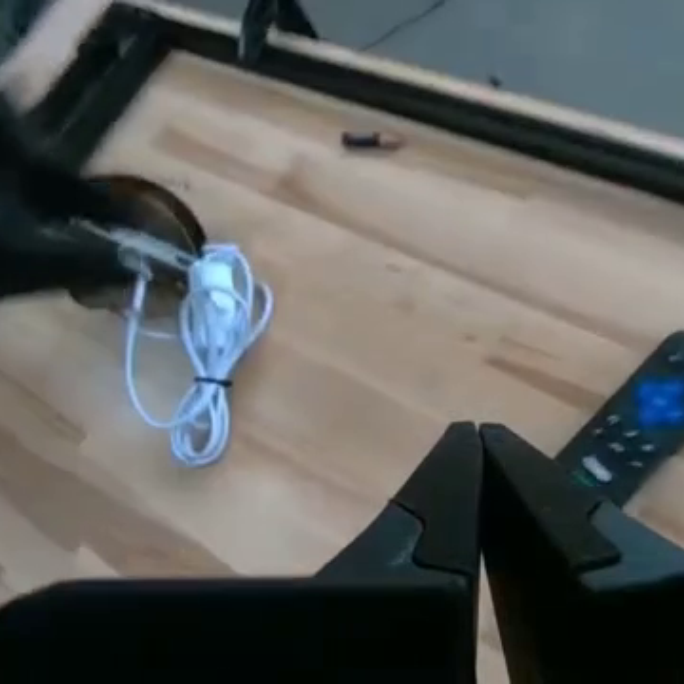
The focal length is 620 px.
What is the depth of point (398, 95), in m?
0.449
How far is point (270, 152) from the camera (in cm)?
47.7
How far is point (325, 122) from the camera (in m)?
0.474
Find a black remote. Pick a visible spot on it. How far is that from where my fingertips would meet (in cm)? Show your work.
Where the fingertips would meet: at (484, 448), depth ~ 10.9 cm
Black remote: at (645, 424), depth ~ 31.6 cm
Forward = object depth - fingertip depth = 31.6 - 10.9 = 20.7 cm
Right of the fingertips ~ 10.2 cm
Down from the fingertips ~ 2.3 cm
Distance = sqrt(forward**2 + right**2 + down**2) = sqrt(20.7**2 + 10.2**2 + 2.3**2) = 23.2 cm
